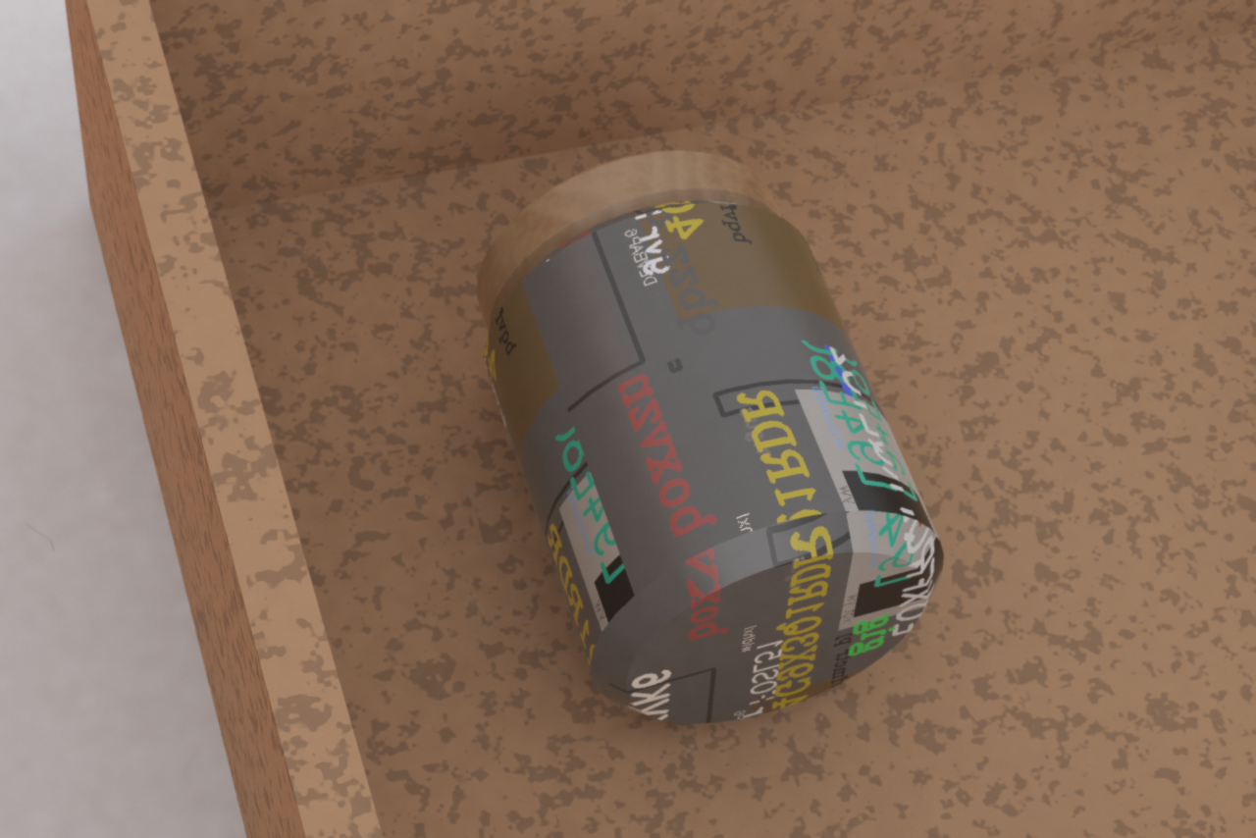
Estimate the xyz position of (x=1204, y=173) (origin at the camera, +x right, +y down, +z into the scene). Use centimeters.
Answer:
(15.5, -6.6, 65.9)

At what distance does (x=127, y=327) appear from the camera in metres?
0.57

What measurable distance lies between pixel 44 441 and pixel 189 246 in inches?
5.19

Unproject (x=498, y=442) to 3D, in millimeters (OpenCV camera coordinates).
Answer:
(-31, 5, 586)

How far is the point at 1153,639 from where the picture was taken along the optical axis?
574 mm

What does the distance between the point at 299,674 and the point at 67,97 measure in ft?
0.89

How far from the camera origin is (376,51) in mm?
587

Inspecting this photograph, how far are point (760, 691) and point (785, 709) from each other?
0.066 ft

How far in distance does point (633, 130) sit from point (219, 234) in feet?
0.36

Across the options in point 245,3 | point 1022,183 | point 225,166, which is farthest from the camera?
point 1022,183

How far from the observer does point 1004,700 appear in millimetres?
560

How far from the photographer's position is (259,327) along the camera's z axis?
0.60 m

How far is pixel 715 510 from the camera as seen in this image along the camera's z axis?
490 mm

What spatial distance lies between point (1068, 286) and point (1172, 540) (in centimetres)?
7.8

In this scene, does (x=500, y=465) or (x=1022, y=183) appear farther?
(x=1022, y=183)

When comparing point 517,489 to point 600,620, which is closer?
point 600,620

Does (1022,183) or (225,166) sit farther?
(1022,183)

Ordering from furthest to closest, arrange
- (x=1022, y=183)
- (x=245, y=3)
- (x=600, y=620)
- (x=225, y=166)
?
(x=1022, y=183) → (x=225, y=166) → (x=245, y=3) → (x=600, y=620)

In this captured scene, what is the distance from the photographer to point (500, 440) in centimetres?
58.7

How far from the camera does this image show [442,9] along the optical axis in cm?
58.2

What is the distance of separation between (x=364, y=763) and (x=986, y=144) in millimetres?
245

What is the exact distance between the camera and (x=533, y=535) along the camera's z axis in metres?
0.57

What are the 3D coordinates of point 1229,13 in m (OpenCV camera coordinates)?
(0.167, -0.113, 0.681)
